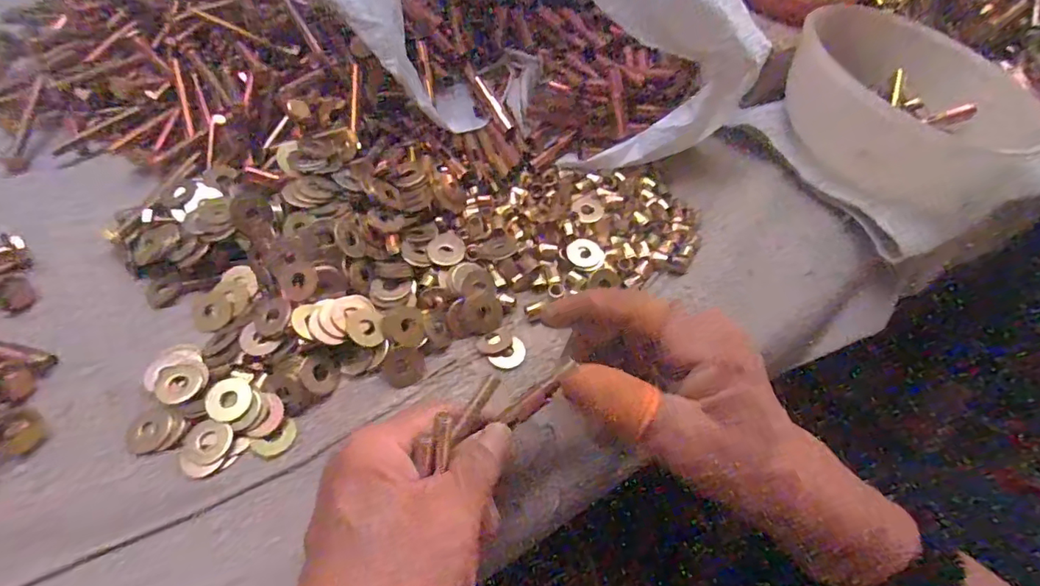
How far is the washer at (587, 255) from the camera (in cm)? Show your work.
Endpoints: (565, 255), (605, 255)
Physical size ≈ 2.4 cm
Size in pixels = 605 − 565 = 40 px
Focal length ≈ 530 px
Depth = focal length × physical size ÷ size in pixels = 530 × 2.4 ÷ 40 = 31.8 cm
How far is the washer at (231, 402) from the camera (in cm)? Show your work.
Endpoints: (204, 399), (252, 399)
Physical size ≈ 2.3 cm
Size in pixels = 252 − 204 = 48 px
Depth = focal length × physical size ÷ size in pixels = 530 × 2.3 ÷ 48 = 25.4 cm
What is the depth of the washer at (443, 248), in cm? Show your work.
Endpoints: (425, 248), (466, 248)
Physical size ≈ 2.4 cm
Size in pixels = 466 − 425 = 41 px
Depth = focal length × physical size ÷ size in pixels = 530 × 2.4 ÷ 41 = 31.0 cm
